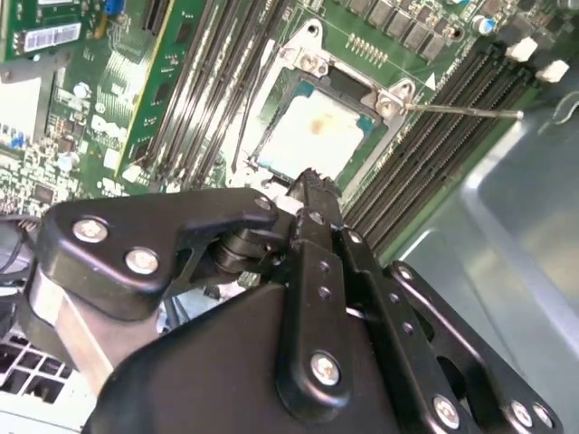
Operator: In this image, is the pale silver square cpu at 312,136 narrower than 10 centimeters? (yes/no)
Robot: yes
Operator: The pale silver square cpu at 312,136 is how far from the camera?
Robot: 19 centimeters
